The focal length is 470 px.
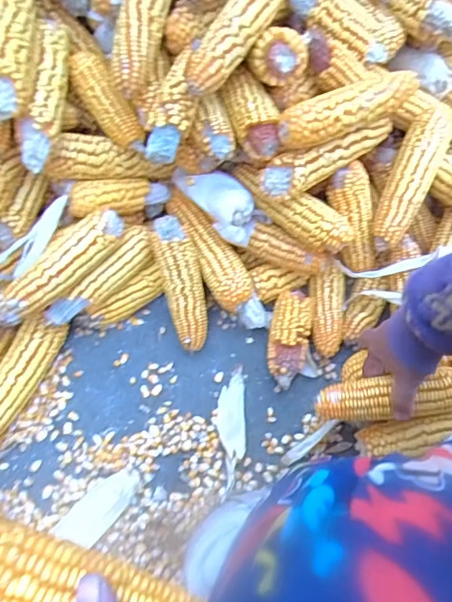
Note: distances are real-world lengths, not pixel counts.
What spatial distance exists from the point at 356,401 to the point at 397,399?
4.2 centimetres

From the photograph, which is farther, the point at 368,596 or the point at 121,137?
the point at 121,137

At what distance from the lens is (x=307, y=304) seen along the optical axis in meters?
0.60

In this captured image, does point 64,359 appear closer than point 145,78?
No

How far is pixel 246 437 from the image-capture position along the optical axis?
0.56 meters

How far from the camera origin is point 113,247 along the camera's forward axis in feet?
1.76

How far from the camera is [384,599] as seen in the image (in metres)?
0.13

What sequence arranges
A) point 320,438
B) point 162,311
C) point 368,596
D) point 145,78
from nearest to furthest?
point 368,596
point 145,78
point 320,438
point 162,311

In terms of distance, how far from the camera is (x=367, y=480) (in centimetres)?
19.1

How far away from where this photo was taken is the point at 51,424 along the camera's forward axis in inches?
21.92

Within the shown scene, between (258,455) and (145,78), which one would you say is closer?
(145,78)

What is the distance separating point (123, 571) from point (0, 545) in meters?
0.06

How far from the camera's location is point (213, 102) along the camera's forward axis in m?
0.53

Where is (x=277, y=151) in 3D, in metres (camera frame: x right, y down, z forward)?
(0.058, -0.168, 0.528)

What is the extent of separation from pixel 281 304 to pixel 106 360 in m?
0.24

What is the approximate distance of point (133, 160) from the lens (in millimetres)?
570

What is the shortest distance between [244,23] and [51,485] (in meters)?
0.54

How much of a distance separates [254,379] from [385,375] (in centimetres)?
16.7

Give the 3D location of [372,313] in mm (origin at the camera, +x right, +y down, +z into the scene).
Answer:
(193, 17, 619)

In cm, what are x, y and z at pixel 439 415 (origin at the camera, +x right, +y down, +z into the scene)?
(23.6, 12.7, 51.8)

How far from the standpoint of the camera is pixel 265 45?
48.9 cm

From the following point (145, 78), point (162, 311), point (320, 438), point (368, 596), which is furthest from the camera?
point (162, 311)

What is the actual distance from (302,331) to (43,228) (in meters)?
0.33
